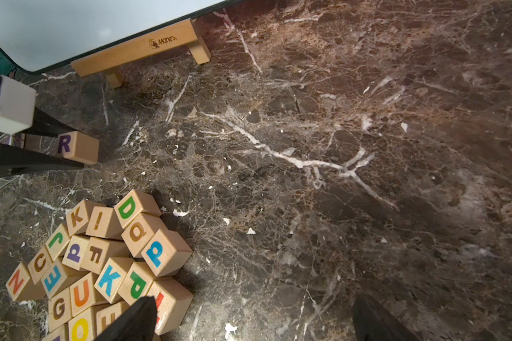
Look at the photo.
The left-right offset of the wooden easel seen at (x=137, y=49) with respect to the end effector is 0.14 m left.
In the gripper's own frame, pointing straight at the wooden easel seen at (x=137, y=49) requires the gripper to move up.
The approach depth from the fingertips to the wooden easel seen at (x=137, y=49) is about 0.25 m.
